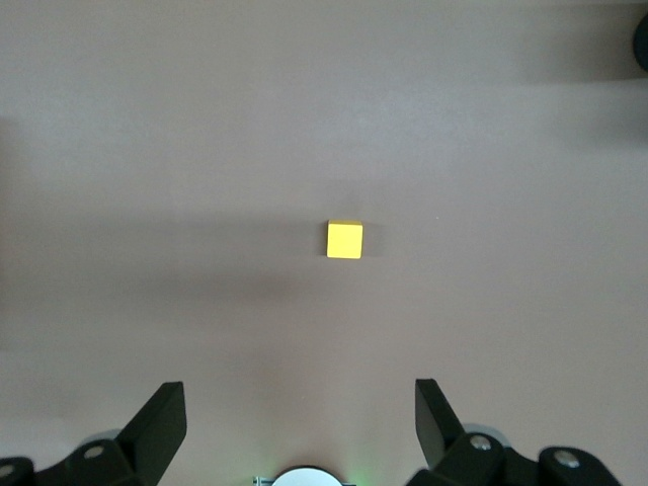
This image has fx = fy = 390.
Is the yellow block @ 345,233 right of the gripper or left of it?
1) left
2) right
2)
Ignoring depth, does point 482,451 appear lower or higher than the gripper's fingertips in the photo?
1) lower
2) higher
1)
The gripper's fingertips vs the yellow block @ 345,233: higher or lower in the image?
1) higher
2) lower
2)
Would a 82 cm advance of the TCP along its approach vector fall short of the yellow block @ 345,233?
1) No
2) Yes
1)
